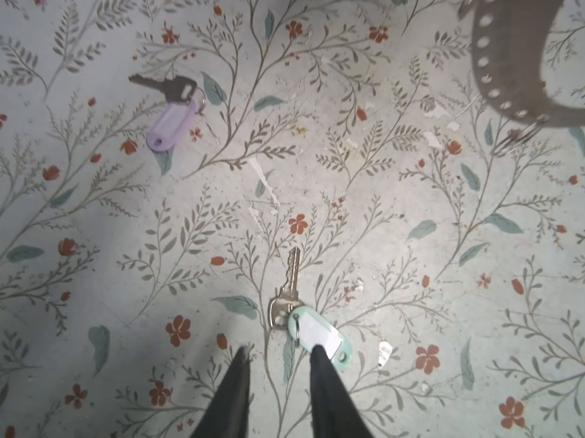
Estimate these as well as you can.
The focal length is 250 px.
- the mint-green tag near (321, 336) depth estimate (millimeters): 165
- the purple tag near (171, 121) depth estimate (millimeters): 182
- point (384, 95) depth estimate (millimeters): 214
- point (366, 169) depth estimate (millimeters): 198
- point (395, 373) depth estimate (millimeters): 170
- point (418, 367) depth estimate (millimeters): 172
